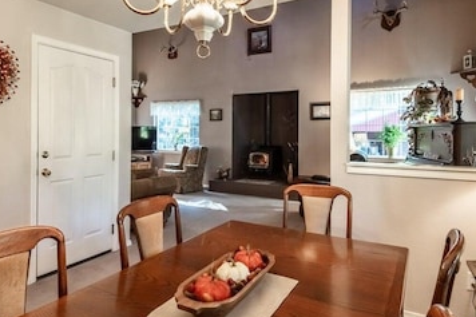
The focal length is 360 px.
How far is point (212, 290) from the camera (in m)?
1.049
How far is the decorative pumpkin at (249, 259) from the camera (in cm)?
132.4
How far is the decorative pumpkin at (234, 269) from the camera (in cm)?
116.6
